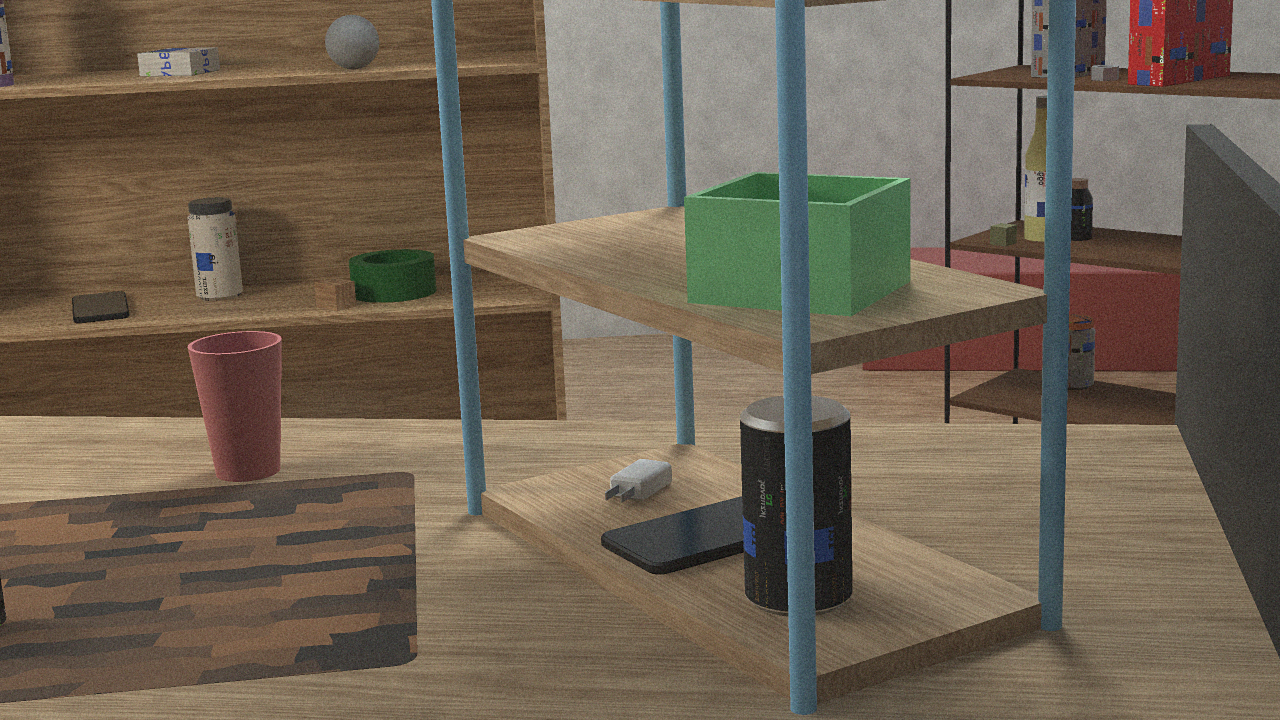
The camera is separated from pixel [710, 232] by 1001 millimetres.
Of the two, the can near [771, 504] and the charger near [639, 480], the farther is the charger.
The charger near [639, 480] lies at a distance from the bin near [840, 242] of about 346 millimetres.
